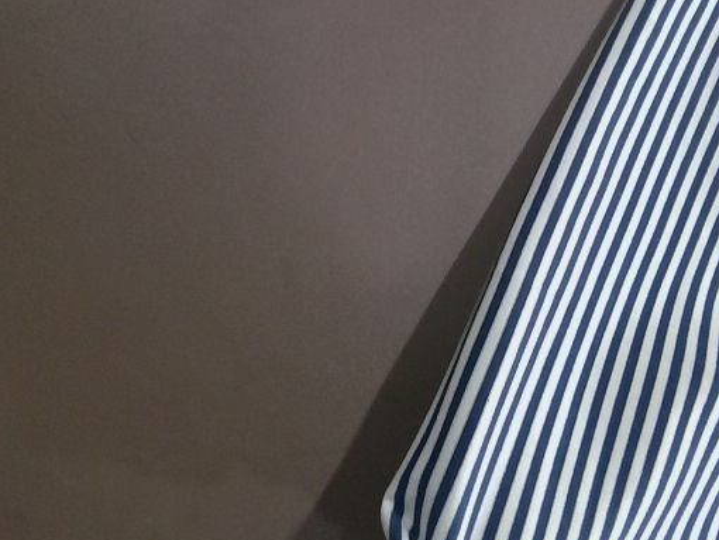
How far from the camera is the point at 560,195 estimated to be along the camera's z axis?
0.204m

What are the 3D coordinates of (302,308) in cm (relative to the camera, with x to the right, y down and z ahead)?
(-1.7, 1.1, 19.7)

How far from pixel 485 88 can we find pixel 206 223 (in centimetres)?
9.8

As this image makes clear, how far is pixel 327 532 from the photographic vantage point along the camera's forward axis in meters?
0.191

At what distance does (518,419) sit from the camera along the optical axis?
18.9cm

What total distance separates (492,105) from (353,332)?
8.5 cm

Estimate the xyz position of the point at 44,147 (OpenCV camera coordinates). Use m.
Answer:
(-0.092, -0.036, 0.194)

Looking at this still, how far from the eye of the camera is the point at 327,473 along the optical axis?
193 millimetres

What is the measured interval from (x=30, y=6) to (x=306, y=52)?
0.083 meters

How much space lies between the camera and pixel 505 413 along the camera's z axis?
188 millimetres

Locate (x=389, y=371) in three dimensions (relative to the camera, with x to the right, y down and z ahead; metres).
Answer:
(0.009, 0.031, 0.198)

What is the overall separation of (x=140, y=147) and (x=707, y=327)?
182 millimetres

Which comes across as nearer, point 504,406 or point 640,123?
point 504,406

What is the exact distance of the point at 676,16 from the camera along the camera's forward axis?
0.217 metres

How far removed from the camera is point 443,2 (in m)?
0.211

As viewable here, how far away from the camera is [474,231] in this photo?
0.204 meters

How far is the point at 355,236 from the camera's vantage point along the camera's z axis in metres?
0.201

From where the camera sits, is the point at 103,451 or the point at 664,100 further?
the point at 664,100

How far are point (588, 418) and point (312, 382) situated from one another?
0.271ft

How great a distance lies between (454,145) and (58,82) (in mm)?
121

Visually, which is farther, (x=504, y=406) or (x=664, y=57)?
(x=664, y=57)
